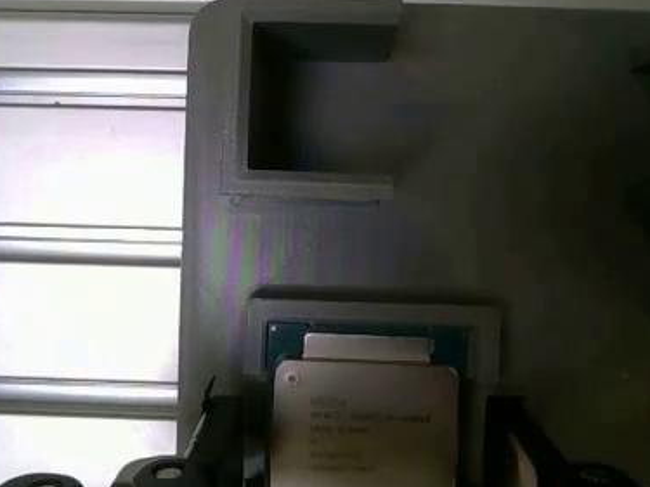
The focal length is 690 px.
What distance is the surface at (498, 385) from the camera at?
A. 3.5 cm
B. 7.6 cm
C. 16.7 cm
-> C
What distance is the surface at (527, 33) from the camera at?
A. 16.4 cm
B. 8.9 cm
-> A
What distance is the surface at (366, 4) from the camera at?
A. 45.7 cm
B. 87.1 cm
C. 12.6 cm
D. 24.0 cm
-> C
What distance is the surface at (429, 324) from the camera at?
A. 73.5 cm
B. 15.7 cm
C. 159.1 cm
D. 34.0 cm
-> B
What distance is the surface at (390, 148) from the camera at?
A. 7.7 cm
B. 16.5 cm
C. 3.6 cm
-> B
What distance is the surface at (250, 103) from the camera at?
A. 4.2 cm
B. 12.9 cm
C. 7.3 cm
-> B
